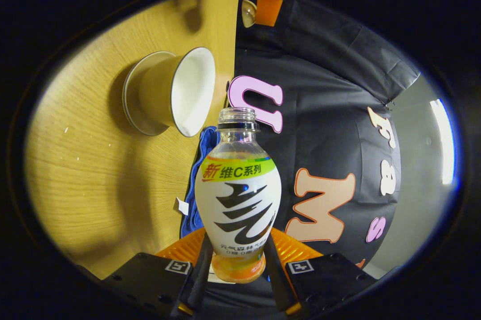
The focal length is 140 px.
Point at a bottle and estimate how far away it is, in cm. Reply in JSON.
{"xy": [238, 183], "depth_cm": 8.4}
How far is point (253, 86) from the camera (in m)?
0.696
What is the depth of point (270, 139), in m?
0.743
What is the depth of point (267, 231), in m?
0.101
